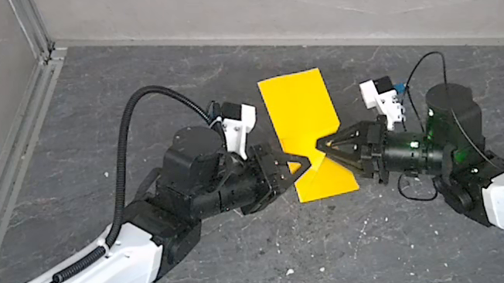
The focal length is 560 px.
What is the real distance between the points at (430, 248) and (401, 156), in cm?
26.7
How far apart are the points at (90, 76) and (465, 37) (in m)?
0.829
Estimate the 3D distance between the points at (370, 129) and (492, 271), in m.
0.367
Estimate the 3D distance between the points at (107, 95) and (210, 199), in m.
0.551
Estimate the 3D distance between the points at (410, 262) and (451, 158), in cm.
29.2
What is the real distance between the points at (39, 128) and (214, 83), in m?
0.351
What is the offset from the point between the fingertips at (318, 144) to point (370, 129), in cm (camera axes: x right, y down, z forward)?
6.6, -2.7, -6.7
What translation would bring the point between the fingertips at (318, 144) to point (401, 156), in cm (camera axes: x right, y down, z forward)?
10.8, 1.0, -6.3
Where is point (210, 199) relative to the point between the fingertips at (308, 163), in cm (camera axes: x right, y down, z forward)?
-12.3, 3.0, -11.2
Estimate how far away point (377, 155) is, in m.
0.733
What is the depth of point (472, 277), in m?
0.903
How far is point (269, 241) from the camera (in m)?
0.939
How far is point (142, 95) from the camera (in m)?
0.702
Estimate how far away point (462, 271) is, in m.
0.912
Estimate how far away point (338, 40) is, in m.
1.267
